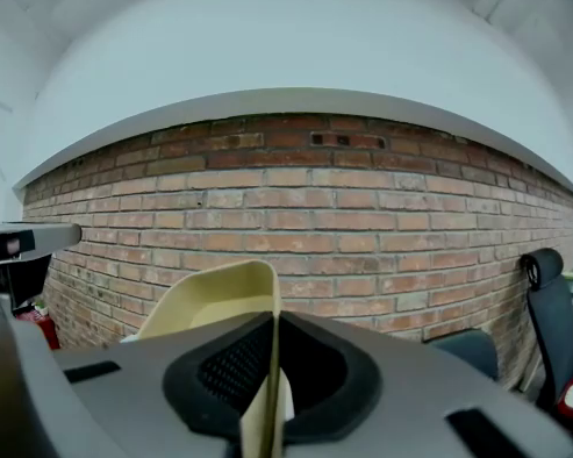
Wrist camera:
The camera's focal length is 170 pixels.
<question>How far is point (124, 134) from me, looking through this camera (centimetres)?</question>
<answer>Around 39.8 cm.</answer>
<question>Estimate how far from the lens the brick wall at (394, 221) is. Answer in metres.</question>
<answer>Around 0.441 m.</answer>
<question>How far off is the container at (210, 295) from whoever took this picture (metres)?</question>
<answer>Around 0.155 m.</answer>
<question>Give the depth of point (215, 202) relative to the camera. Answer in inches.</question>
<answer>Around 17.9 in.</answer>
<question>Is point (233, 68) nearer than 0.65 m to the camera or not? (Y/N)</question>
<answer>Y.</answer>
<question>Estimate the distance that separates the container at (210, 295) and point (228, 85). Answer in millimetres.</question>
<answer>Around 434 mm.</answer>
